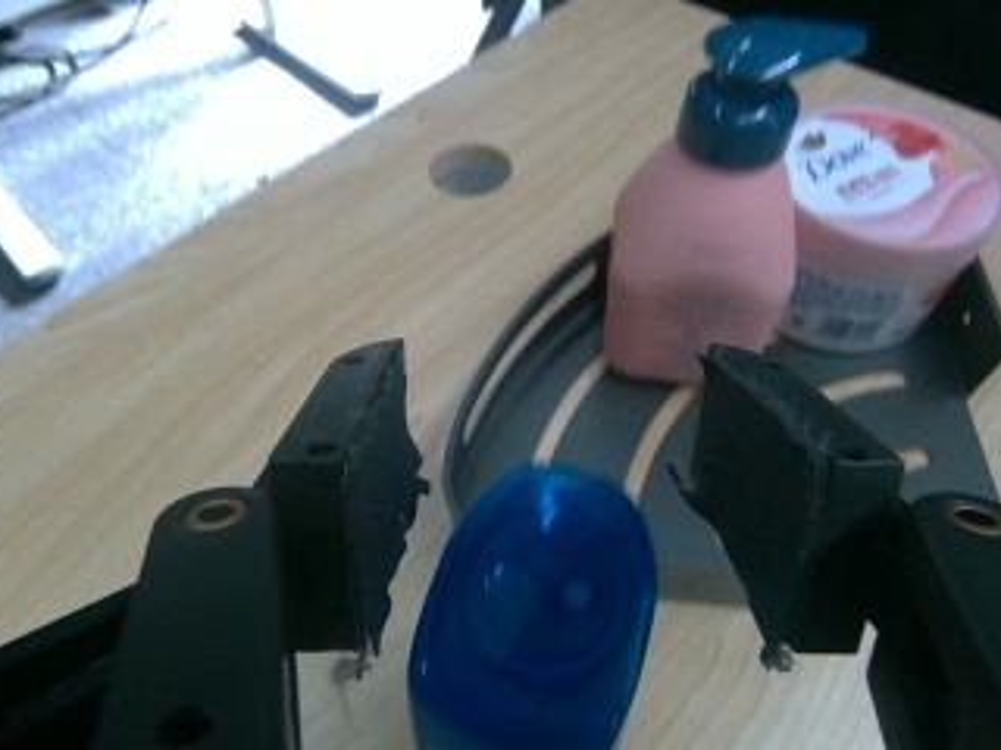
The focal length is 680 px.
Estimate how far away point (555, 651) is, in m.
0.094
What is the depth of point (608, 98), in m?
0.445
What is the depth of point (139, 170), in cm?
136.7
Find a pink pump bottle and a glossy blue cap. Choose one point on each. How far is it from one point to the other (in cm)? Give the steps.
Pink pump bottle: pixel (699, 273), depth ≈ 24.7 cm
Glossy blue cap: pixel (533, 626), depth ≈ 9.5 cm
Gap in the image plane ≈ 10.1 cm
Depth gap = 24.7 − 9.5 = 15.2 cm
Straight-line distance = √(gap in the image plane² + depth gap²) = √(10.1² + 15.2²) = 18.2 cm
